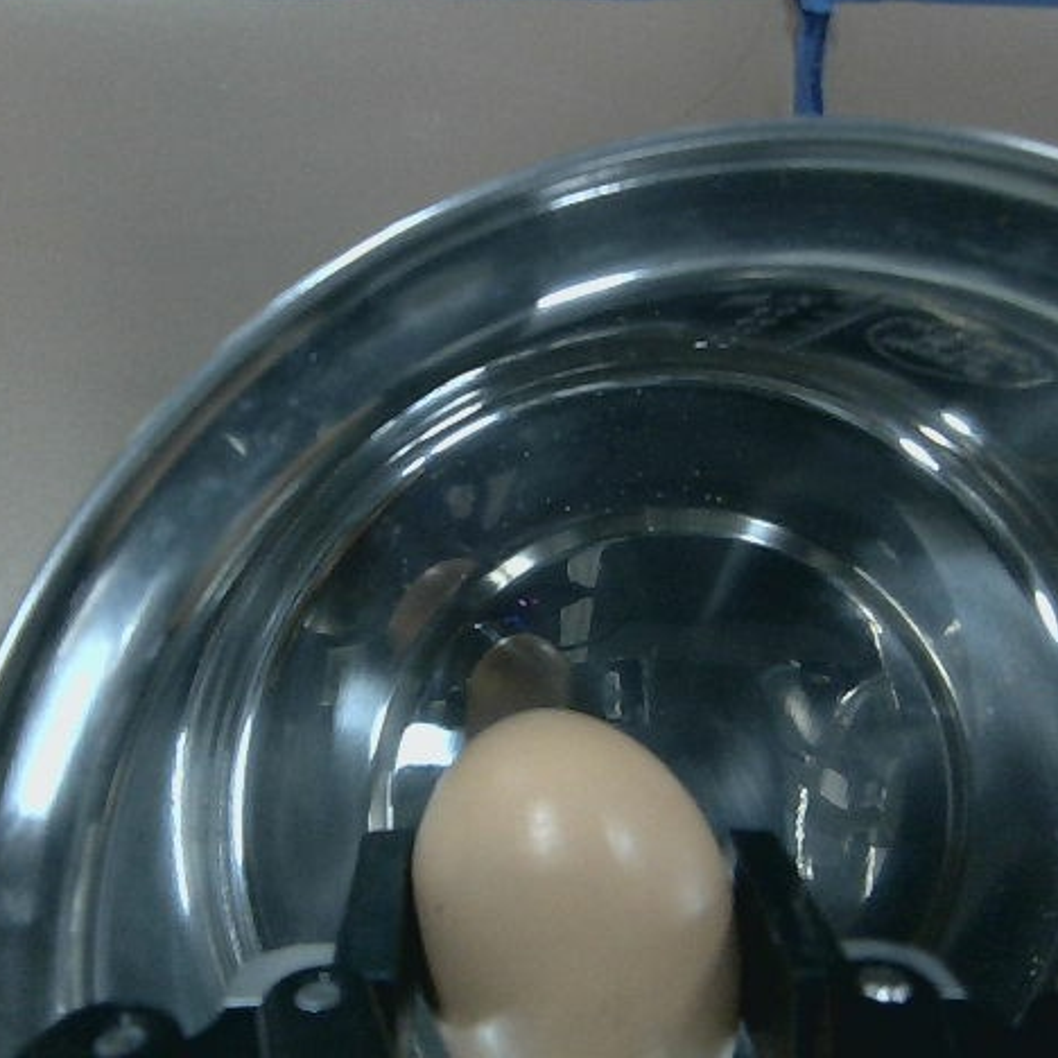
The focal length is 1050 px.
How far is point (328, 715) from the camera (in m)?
0.220
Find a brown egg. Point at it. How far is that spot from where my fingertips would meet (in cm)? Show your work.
Where the fingertips would meet: at (566, 895), depth ~ 16.0 cm
Brown egg: at (573, 876), depth ~ 13.5 cm
Ahead = object depth - fingertip depth = 13.5 - 16.0 = -2.5 cm
Right of the fingertips ~ -0.1 cm
Down from the fingertips ~ -1.1 cm
Straight-line distance = sqrt(ahead**2 + right**2 + down**2) = sqrt((-2.5)**2 + (-0.1)**2 + (-1.1)**2) = 2.7 cm
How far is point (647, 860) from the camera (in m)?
0.138
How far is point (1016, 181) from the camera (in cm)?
14.1
